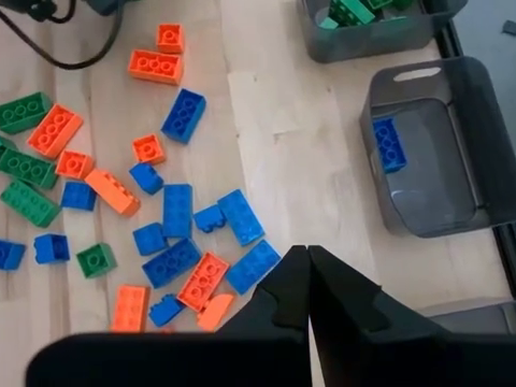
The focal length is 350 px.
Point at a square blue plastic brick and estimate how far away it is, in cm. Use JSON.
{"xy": [186, 112], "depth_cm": 44.4}
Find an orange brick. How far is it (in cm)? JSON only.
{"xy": [55, 130], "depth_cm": 43.7}
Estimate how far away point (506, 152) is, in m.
0.384
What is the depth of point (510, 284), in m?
0.429
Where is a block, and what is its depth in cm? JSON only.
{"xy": [242, 219], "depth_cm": 42.2}
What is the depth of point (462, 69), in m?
0.411
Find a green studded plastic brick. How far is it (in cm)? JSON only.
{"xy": [19, 114], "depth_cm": 43.6}
